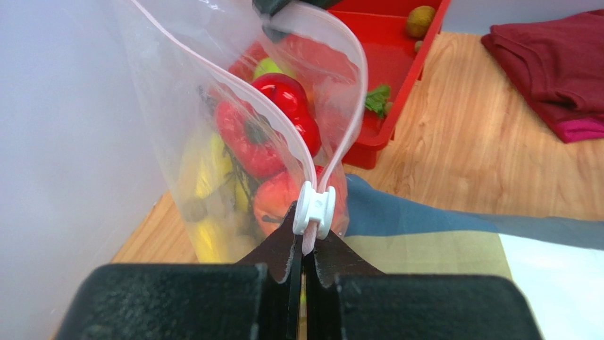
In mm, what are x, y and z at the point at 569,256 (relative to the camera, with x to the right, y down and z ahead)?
(175, 56, 202)

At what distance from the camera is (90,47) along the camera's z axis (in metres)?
0.34

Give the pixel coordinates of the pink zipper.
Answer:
[255, 96]

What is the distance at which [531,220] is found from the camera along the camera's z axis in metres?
0.24

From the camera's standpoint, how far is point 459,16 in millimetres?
603

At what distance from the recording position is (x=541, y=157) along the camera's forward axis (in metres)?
0.41

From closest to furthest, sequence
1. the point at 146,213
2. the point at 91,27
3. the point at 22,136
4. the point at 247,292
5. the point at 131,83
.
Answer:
the point at 247,292 < the point at 22,136 < the point at 91,27 < the point at 131,83 < the point at 146,213

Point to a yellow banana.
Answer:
[202,176]

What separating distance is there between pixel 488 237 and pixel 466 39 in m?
0.51

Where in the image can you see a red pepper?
(250, 139)

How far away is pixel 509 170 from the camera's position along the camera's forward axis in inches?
16.03

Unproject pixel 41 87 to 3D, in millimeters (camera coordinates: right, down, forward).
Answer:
(-267, -87, 305)

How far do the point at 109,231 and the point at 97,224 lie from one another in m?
0.02

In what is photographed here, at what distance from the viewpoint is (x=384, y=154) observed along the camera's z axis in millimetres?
456

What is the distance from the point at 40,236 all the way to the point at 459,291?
1.448 ft

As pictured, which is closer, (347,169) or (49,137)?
(49,137)

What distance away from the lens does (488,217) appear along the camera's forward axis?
0.789ft

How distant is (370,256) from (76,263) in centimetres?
37.0

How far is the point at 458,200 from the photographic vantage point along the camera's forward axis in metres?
0.39

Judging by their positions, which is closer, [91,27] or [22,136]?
[22,136]

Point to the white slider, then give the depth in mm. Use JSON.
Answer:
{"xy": [314, 208], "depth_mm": 101}
